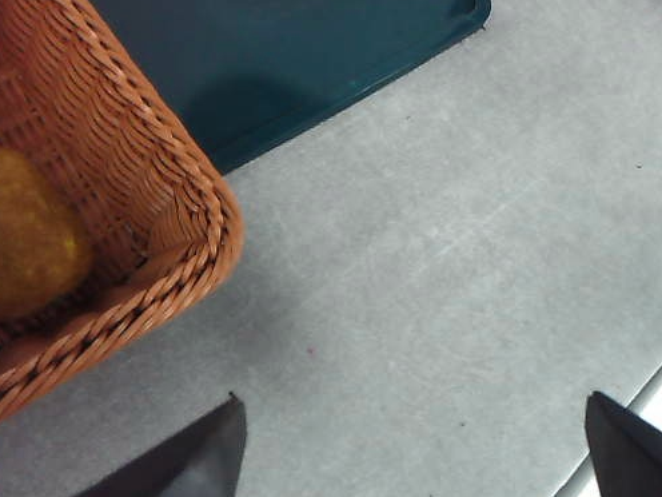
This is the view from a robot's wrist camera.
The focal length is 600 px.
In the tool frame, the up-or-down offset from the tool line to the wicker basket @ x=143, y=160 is 0.021 m up.
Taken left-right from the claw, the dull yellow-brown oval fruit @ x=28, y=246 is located 0.150 m left.
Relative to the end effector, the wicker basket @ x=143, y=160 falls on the left.
